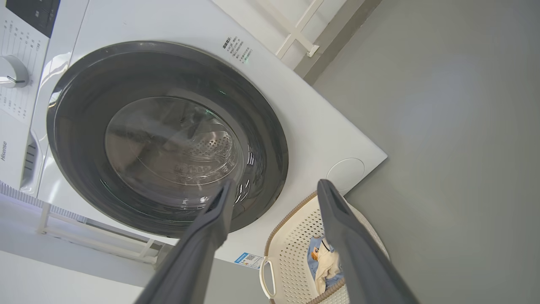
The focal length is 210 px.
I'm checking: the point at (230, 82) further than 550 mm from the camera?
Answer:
no
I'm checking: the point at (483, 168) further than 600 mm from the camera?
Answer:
no
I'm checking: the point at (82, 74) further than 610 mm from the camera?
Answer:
no
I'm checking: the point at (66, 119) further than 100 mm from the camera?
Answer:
yes
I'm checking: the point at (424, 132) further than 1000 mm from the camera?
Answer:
no
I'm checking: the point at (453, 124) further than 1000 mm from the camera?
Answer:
no
